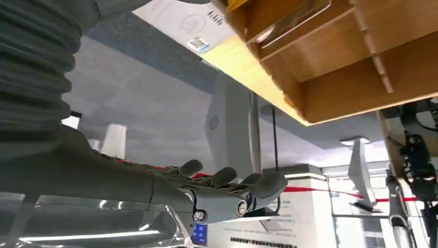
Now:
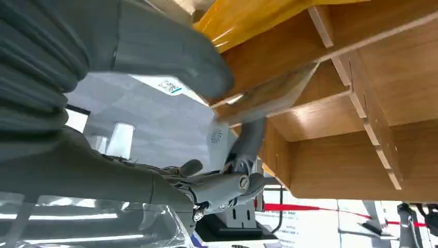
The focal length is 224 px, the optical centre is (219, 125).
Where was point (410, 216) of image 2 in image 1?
[397, 187]
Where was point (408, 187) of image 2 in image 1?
[399, 89]
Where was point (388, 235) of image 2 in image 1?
[378, 211]
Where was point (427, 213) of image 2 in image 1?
[412, 181]
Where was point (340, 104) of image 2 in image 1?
[342, 37]
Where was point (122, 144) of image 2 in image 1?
[116, 145]
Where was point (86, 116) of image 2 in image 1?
[78, 119]
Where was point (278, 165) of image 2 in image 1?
[294, 100]
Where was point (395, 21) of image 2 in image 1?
out of view
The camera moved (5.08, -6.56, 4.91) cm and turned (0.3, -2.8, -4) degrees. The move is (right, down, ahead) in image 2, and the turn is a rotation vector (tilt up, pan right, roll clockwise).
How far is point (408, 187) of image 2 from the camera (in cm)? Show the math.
Match in image 1: (399, 89)
Lens distortion: small
With the camera's turn undone = (399, 89) rotated by (-0.3, 2.8, 4) degrees = (420, 102)
Shift in y = 102 - 187 = -85 px
Pixels from centre = 102 - 125 = -23 px
Depth = (focal length · move down - pixels from centre · move ahead) / shift = (224 · (-6.56) - (-23) · 4.91) / (-85) = (-1469.44 - (-112.93)) / (-85) = -1356.51 / (-85) = 16.0 cm
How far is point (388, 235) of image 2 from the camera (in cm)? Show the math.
Match in image 1: (378, 211)
Lens distortion: small
With the camera's turn undone = (378, 211) rotated by (-0.3, 2.8, 4) degrees = (389, 227)
Shift in y = 227 - 235 = -8 px, too small to triangulate
Estimated depth ≈ 281.1 cm
